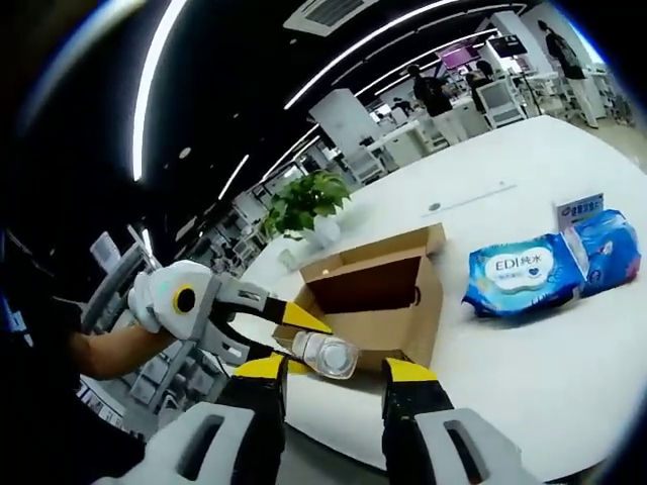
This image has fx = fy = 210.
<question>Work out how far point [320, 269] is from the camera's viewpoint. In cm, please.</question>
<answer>Estimated at 54.0 centimetres.</answer>
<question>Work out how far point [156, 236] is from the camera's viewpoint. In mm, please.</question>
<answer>It's about 3948 millimetres away.</answer>
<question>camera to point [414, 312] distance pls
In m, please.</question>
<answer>That's 0.235 metres.</answer>
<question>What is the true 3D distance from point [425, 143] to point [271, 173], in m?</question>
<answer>approx 4.213 metres</answer>
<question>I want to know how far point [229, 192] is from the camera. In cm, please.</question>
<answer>It's about 545.0 centimetres away.</answer>
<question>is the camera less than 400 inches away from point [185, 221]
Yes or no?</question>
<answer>yes</answer>
